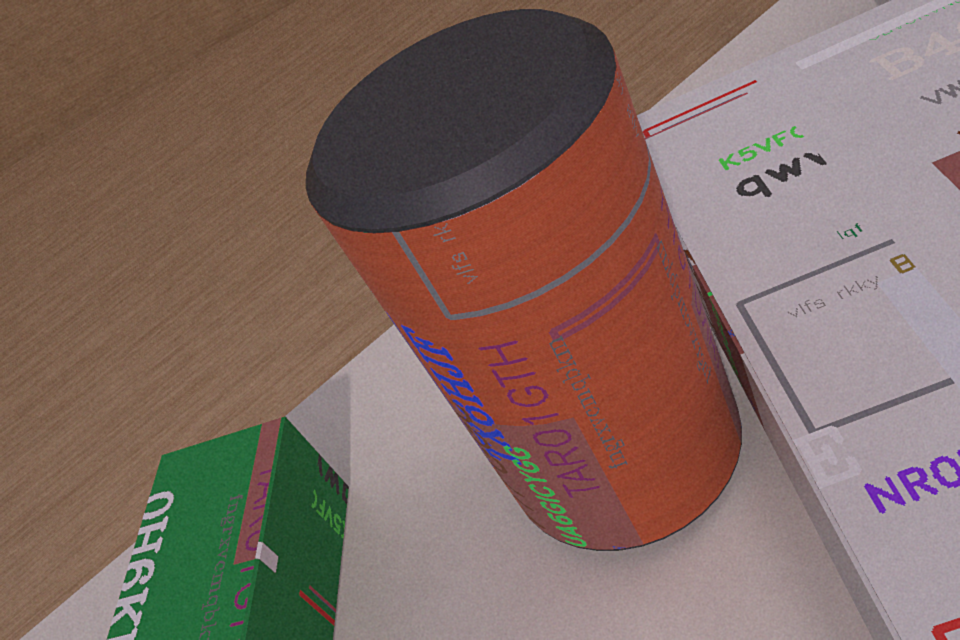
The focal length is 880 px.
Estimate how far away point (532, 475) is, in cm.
20.7
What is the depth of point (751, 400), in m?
0.236
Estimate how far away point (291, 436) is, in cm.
25.8
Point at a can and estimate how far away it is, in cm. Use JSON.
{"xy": [536, 271], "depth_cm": 16.0}
